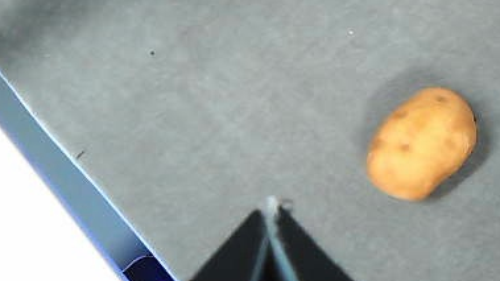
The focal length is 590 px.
**Question:** Tell me the distance between the camera and the orange-brown potato at (422, 142). Use cm. Return JSON.
**Answer:** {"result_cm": 41.7}

**Question:** Longest visible extent of the orange-brown potato at (422, 142), in cm? Return JSON.
**Answer:** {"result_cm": 9.1}

**Question:** The orange-brown potato at (422, 142): how wide, in cm? Return JSON.
**Answer:** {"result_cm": 6.2}

